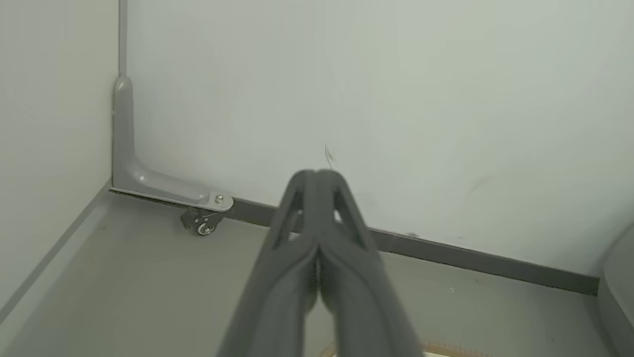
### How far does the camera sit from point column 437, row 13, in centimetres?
Roughly 56.5 cm.

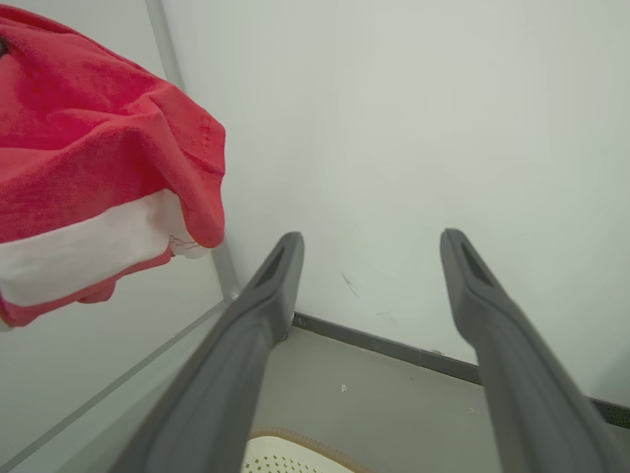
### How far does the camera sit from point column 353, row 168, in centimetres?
Roughly 59.3 cm.

